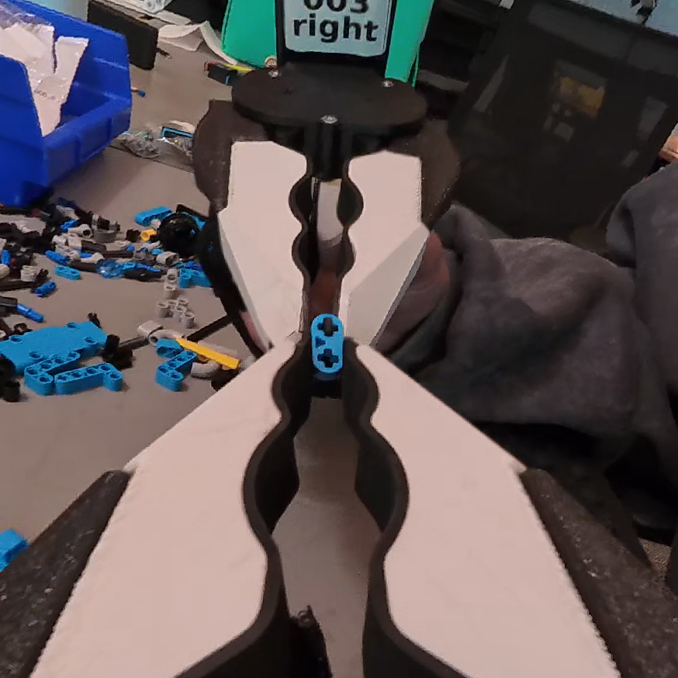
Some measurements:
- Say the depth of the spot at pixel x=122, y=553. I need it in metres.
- The spot at pixel x=122, y=553 sits about 0.08 m away.
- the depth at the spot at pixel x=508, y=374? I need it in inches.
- Approximately 14 in.
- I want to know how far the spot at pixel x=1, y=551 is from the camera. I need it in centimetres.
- 21 cm, roughly.
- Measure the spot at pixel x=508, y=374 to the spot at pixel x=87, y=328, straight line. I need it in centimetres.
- roughly 24 cm
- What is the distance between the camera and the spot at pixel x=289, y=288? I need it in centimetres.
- Estimated at 16 cm.
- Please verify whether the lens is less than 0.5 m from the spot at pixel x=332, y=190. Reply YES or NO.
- YES
